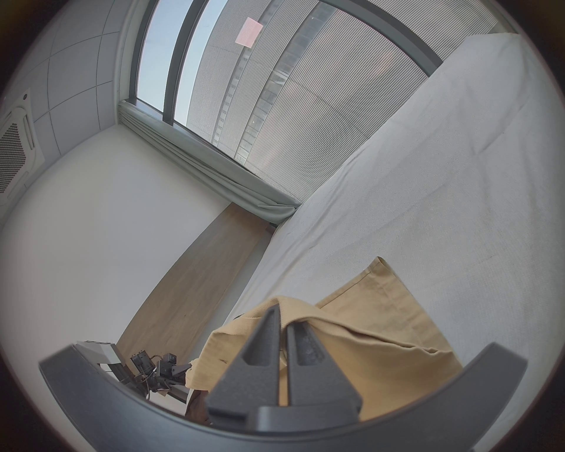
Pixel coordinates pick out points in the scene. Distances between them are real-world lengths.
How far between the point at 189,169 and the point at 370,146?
137.9 centimetres

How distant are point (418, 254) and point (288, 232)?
0.763 meters

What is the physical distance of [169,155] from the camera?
1.166m

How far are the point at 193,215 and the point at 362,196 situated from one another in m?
1.193

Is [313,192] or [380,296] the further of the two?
[313,192]

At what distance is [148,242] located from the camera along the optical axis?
2.819ft

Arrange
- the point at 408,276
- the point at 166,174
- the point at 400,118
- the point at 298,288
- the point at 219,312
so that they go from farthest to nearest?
the point at 166,174 → the point at 219,312 → the point at 400,118 → the point at 298,288 → the point at 408,276

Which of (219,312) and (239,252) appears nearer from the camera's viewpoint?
(219,312)

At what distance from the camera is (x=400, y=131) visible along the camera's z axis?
0.399 metres

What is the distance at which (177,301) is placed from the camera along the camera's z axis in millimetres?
759

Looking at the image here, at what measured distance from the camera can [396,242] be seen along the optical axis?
0.208 meters

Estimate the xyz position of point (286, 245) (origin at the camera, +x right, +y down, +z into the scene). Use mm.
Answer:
(24, 95, 774)

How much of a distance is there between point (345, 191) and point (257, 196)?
2.614 ft

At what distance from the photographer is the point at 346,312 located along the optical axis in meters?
0.210

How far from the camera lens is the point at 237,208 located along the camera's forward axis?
1321mm

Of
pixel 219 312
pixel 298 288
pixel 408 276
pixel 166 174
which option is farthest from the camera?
pixel 166 174

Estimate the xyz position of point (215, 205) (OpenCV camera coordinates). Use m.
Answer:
(-0.579, -0.185, 1.280)

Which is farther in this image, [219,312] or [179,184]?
[179,184]

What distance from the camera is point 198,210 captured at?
3.877ft

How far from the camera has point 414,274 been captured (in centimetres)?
15.0

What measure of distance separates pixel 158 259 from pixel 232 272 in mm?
520

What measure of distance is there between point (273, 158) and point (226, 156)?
0.435 m

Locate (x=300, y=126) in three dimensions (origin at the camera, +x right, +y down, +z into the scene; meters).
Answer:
(0.123, -0.650, 0.882)
